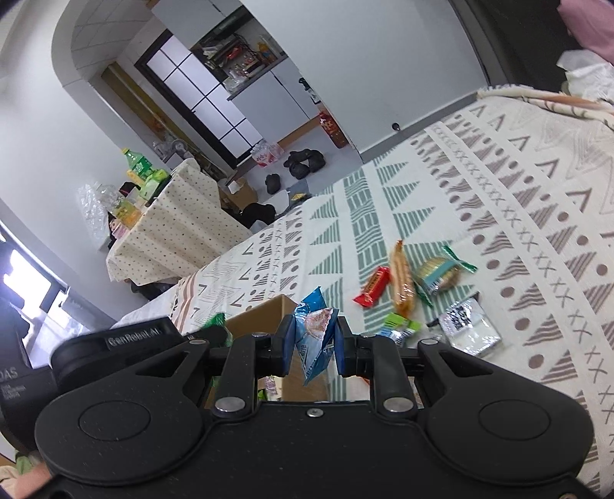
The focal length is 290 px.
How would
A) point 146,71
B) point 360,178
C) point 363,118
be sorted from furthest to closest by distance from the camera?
1. point 146,71
2. point 363,118
3. point 360,178

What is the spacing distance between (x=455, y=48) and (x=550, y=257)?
4.721 ft

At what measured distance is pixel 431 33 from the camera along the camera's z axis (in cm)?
104.5

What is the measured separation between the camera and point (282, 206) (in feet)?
5.951

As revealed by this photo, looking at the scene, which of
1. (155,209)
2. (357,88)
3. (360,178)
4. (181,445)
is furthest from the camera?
(357,88)

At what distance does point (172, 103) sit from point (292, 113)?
1.495 metres

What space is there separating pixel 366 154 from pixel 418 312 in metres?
1.392

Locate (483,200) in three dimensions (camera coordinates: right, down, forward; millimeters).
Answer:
(244, -76, 358)

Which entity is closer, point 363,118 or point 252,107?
point 363,118

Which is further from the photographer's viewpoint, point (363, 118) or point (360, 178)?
point (363, 118)

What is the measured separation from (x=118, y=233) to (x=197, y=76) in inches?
94.56

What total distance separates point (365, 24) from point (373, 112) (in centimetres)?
50.2

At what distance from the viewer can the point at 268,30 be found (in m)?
1.113

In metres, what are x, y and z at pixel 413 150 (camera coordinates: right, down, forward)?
(0.204, -0.211, 0.541)

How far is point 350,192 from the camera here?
587 mm

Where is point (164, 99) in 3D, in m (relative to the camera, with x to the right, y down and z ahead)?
(-1.720, -1.751, 2.613)

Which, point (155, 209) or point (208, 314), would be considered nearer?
point (208, 314)

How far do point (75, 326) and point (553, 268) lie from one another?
3.041m

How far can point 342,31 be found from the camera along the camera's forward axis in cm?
109.9

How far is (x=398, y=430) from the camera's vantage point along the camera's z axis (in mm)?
48

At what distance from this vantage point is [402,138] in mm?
1408

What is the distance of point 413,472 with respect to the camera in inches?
1.44

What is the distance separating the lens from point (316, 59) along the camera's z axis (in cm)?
122.5
